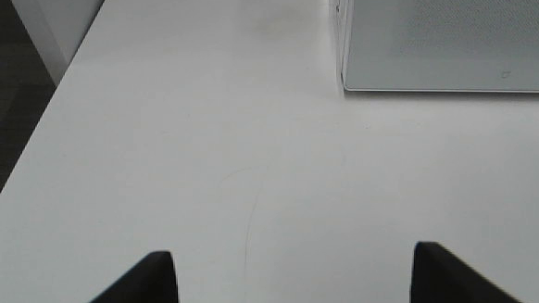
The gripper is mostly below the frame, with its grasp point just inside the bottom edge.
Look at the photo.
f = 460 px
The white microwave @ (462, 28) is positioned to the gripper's right.
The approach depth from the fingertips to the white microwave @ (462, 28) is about 37.2 cm.
